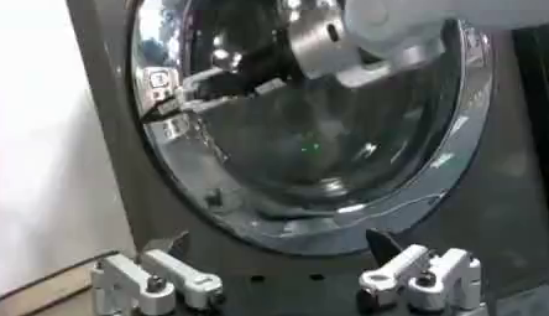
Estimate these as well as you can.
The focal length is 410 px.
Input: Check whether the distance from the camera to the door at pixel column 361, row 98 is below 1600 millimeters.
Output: yes
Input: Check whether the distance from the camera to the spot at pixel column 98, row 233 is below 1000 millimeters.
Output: no
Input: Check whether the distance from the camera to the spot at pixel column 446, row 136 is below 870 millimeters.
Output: yes
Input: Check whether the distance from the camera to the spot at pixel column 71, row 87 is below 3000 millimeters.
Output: yes
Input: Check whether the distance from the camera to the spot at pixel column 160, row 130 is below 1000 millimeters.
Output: yes
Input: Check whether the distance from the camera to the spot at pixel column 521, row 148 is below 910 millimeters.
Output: yes
